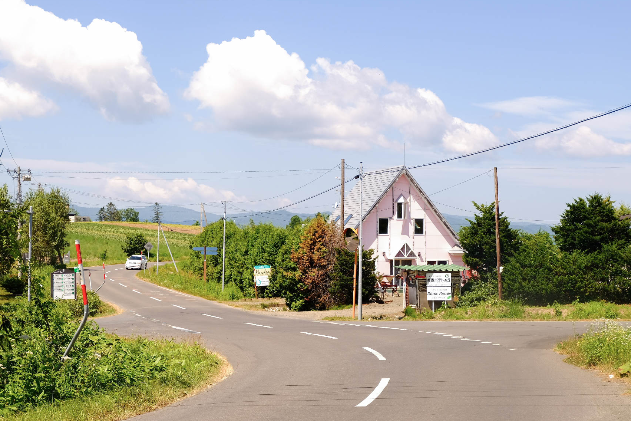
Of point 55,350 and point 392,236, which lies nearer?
point 55,350

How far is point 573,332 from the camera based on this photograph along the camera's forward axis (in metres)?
18.9

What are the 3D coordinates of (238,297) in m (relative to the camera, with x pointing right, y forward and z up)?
(-5.83, 42.94, -6.64)

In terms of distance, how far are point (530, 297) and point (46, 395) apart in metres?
28.2

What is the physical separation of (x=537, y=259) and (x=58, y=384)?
27781 mm

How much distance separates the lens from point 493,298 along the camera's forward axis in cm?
3263

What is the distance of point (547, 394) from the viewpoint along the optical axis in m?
8.64

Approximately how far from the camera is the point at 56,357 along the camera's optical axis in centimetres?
941

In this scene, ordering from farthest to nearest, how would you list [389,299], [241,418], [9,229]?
[389,299] > [9,229] > [241,418]

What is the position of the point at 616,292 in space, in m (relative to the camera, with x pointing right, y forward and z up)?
(15.98, 29.93, -4.35)

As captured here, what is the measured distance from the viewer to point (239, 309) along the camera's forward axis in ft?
115

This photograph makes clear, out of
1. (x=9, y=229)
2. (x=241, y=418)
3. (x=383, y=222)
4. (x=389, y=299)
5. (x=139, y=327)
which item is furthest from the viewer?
(x=383, y=222)

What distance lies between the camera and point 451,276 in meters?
28.8

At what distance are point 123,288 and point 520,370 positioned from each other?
4498 centimetres

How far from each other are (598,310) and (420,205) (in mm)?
21076

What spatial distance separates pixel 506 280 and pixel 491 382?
24.0m

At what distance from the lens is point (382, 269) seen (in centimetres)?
4547

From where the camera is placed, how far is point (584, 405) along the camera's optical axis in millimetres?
7846

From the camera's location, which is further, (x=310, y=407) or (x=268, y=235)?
(x=268, y=235)

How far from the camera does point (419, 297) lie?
2908 cm

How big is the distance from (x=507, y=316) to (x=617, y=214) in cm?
3882

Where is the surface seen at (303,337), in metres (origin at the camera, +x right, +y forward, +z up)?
(-0.39, 17.83, -4.01)

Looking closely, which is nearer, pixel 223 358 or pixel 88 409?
pixel 88 409
